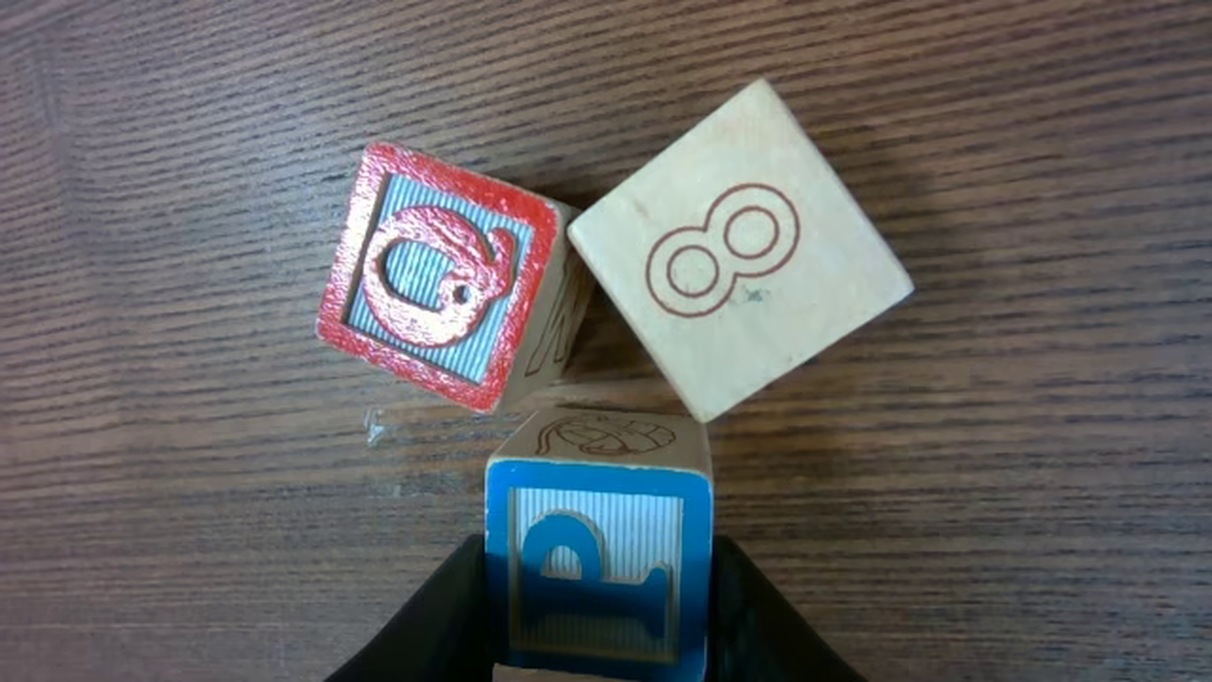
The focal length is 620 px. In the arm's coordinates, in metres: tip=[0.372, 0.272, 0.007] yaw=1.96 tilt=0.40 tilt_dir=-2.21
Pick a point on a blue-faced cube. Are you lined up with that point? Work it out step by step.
Blue-faced cube: pixel (599, 510)
Spot straight below the gripper: (598, 565)
Offset right in the image ≈ 0.004 m
Offset up in the image ≈ 0.015 m
Image right, in the arm's axes = (cos(yaw), sin(yaw)) = (cos(1.96), sin(1.96)) = (-0.379, 0.925)
Image up, in the arm's axes = (-sin(yaw), cos(yaw)) = (-0.925, -0.379)
Move = offset right · image right + offset up · image up = 0.004 · (-0.379, 0.925) + 0.015 · (-0.925, -0.379) = (-0.015, -0.002) m
Target = tip + move = (0.372, 0.272) + (-0.015, -0.002) = (0.357, 0.270) m
Length of the move = √((-0.015)² + (-0.002)²) = 0.015 m
Lined up (within 0.02 m)? 0.015 < 0.02, so yes
